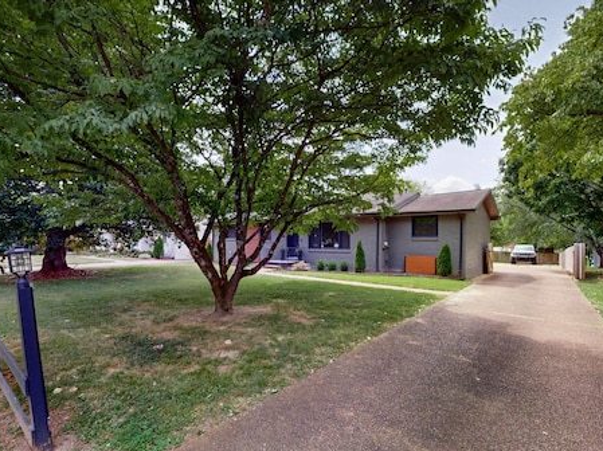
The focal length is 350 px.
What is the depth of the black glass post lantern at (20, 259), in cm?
326.4
